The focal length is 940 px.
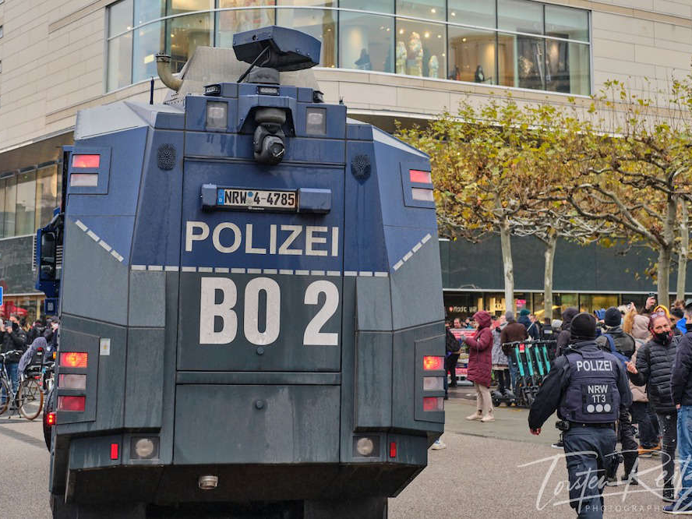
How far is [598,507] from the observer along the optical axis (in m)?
6.36

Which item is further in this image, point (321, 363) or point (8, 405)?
point (8, 405)

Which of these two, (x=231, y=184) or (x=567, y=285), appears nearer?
(x=231, y=184)

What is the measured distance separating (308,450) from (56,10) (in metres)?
38.0

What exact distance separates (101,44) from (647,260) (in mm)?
24096

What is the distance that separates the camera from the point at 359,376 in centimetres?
584

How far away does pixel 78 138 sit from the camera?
5844 mm

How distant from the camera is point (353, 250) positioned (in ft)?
19.7

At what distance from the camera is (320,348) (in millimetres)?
5918

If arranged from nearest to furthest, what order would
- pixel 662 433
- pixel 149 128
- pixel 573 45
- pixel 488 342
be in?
1. pixel 149 128
2. pixel 662 433
3. pixel 488 342
4. pixel 573 45

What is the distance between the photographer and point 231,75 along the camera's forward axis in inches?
326

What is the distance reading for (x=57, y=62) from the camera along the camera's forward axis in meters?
39.3

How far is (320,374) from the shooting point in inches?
233

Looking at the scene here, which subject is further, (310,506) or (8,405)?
(8,405)

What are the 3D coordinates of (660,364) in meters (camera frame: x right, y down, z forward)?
(3.32, 1.11, 9.90)

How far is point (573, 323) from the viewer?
22.6 ft

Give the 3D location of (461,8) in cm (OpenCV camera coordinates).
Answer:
(419, -907, 3396)

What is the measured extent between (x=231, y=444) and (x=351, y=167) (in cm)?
190

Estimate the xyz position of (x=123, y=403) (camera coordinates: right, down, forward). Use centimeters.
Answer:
(-131, 84, 551)

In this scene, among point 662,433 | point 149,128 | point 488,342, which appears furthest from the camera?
point 488,342

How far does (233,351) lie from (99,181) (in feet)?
4.34

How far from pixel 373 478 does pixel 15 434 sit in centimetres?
1080

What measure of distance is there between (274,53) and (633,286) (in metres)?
35.2
